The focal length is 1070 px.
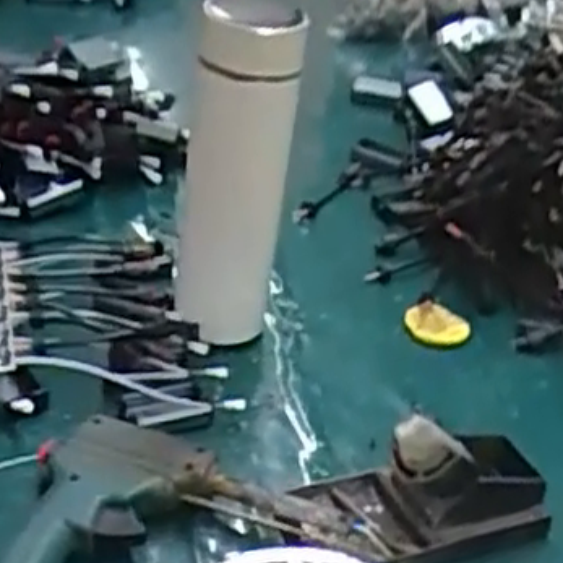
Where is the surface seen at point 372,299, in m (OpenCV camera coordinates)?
(0.069, 0.014, 0.807)

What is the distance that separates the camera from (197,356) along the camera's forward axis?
27.72 inches

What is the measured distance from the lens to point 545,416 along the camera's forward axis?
28.45 inches

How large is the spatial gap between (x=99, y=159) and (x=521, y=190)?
0.331 meters

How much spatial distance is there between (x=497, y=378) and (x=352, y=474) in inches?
6.59

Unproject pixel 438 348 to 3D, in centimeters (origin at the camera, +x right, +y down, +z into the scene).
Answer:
(11.4, 4.9, 77.4)

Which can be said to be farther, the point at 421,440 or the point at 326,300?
the point at 326,300

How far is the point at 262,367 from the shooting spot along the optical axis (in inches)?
28.59

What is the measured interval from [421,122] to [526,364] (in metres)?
0.366

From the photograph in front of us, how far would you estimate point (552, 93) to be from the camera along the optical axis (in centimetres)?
84.5

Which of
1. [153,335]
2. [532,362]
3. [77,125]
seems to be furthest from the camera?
[77,125]

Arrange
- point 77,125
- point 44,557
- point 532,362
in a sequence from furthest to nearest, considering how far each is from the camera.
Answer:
point 77,125, point 532,362, point 44,557

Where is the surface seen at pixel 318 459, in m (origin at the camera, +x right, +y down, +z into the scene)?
(0.023, 0.110, 0.653)

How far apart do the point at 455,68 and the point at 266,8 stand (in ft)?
1.838

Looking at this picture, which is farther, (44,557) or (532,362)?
(532,362)

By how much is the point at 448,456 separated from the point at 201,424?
0.167 m

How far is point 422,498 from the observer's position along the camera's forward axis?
1.925 feet

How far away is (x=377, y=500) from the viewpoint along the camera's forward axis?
62.3 cm

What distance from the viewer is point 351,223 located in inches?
35.62

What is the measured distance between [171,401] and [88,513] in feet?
0.399

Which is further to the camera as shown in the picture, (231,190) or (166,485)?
(231,190)

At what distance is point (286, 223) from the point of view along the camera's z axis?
35.17 inches

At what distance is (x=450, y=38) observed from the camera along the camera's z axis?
44.21 inches
